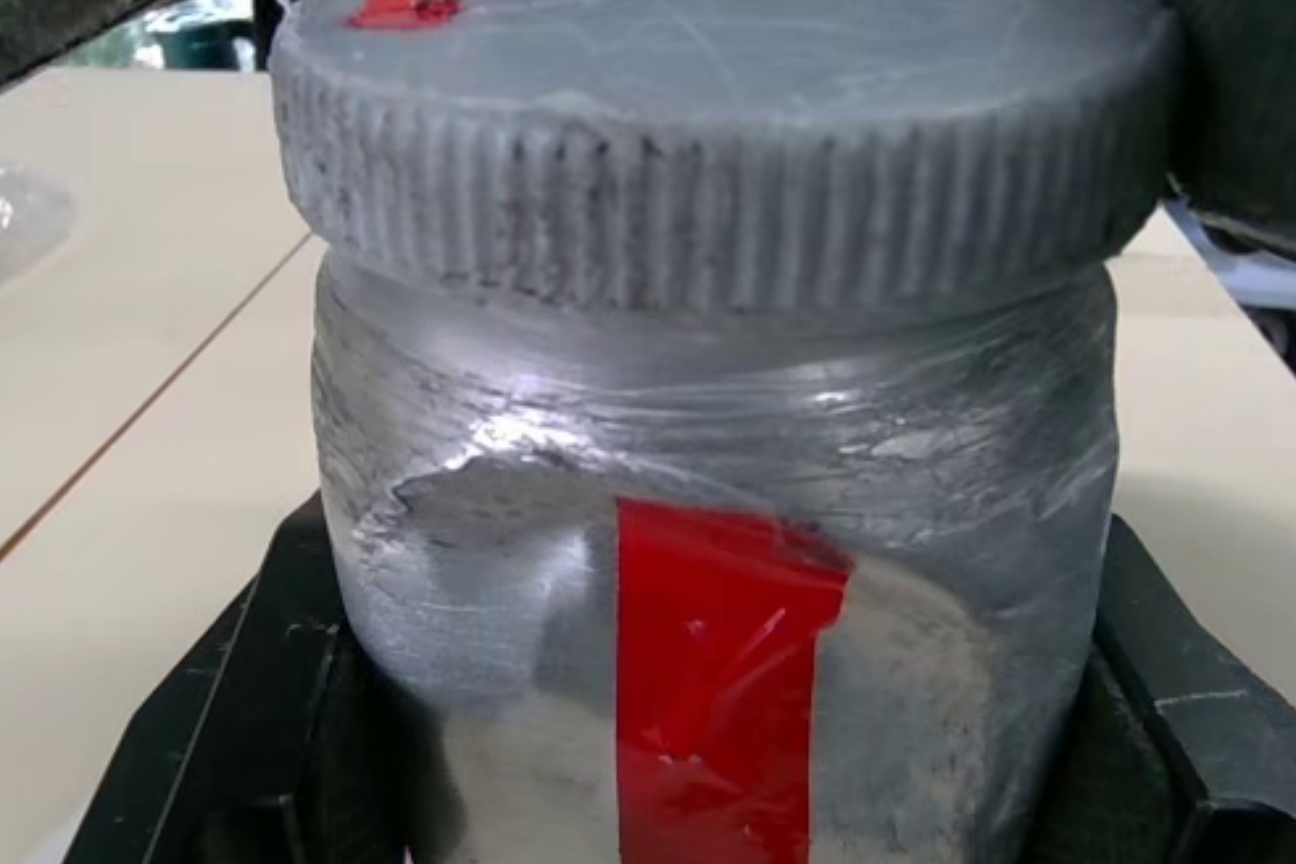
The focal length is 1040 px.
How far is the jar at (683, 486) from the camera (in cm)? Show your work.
Real span: about 4.7 cm
Endpoints: (325, 486), (1110, 486)
Apparent span = 1110 - 325 = 785 px
Distance from the camera = focal length * real span / apparent span = 1040 * 4.7 / 785 = 6.2 cm
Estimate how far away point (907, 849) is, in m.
0.06
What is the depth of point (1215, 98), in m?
0.06
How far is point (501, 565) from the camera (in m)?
0.06
